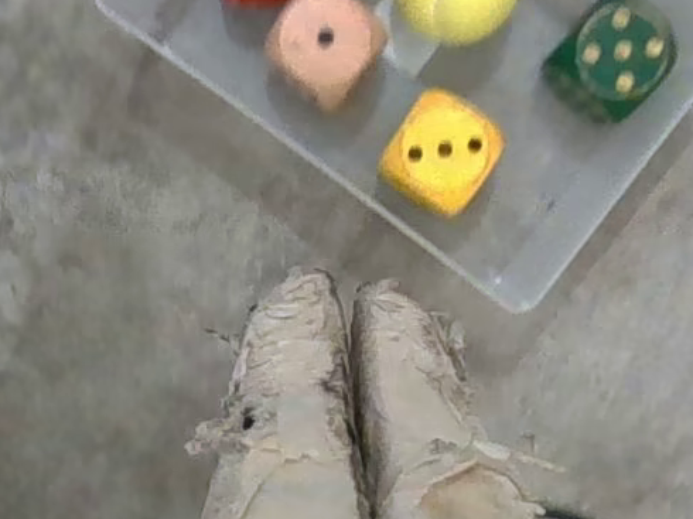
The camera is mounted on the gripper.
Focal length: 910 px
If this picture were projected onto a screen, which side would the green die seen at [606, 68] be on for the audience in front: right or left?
right
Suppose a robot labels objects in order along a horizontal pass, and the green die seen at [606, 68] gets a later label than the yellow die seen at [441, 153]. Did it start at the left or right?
left
